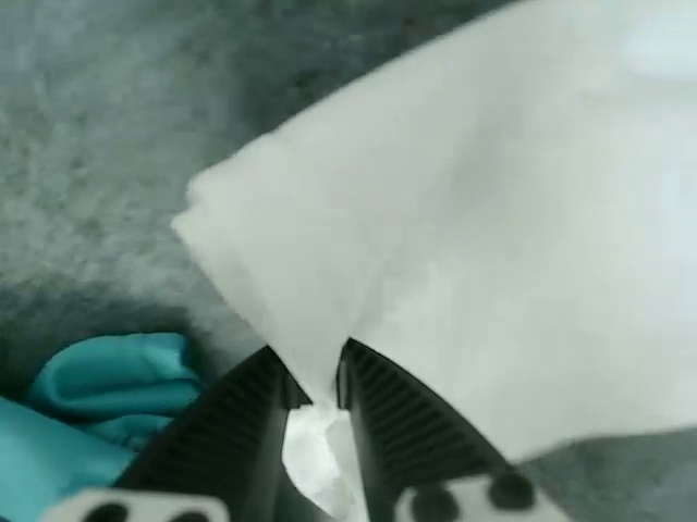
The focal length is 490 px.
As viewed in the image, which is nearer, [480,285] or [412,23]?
[412,23]

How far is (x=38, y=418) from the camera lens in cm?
12.9

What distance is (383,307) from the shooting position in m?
0.14

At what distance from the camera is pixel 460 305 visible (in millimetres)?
145

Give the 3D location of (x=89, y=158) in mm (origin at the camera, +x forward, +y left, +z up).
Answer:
(132, 69, 28)

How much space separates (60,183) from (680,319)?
18.4 cm

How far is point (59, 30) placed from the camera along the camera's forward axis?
11.8 cm

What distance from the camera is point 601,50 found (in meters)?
0.12

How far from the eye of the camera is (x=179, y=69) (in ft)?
0.40

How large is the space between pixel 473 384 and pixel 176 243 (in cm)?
10.0

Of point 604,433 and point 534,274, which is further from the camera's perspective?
point 604,433

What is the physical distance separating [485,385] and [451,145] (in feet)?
0.25

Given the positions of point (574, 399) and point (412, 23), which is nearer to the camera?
point (412, 23)

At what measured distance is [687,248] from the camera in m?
0.14

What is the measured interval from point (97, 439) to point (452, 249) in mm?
108

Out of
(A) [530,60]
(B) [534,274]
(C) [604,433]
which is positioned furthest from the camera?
(C) [604,433]

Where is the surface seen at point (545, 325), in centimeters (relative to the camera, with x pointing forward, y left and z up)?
(14.9, -6.0, -1.9)

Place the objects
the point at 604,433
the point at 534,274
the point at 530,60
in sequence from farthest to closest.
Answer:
the point at 604,433 > the point at 534,274 > the point at 530,60

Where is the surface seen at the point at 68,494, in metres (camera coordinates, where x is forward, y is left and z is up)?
(0.119, 0.067, -0.056)

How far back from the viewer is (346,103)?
125 millimetres

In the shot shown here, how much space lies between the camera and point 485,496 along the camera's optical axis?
72mm

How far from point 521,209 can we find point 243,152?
0.250ft

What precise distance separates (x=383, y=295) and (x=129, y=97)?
0.09 meters
